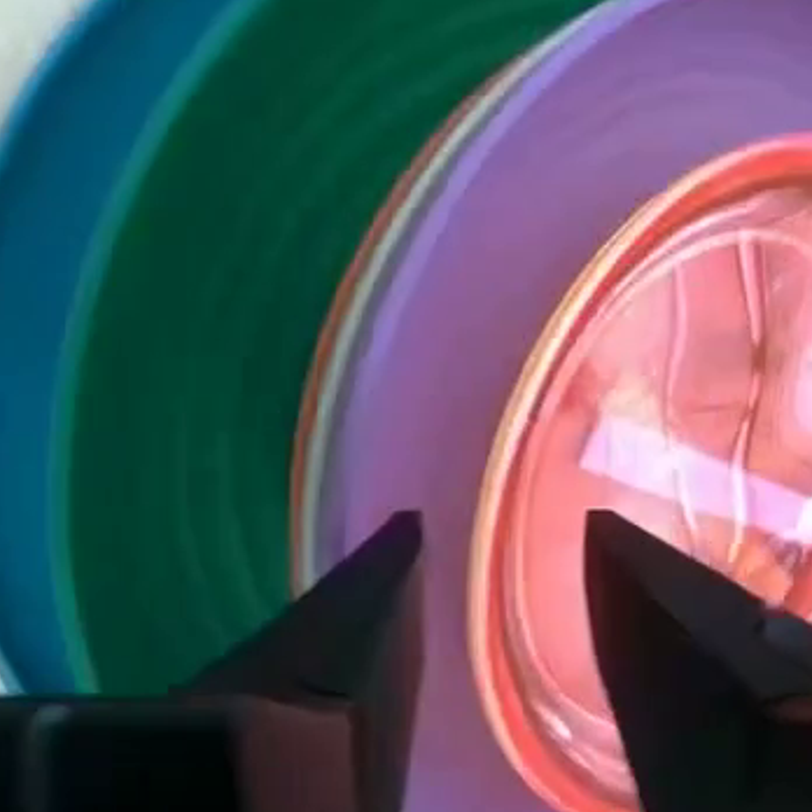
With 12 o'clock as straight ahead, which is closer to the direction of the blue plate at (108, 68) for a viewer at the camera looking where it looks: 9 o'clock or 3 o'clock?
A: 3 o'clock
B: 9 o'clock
B: 9 o'clock
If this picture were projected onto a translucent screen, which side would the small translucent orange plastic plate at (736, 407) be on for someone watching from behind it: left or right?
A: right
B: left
B: left
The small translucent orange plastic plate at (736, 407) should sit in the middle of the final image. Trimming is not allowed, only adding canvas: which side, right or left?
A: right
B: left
A: right
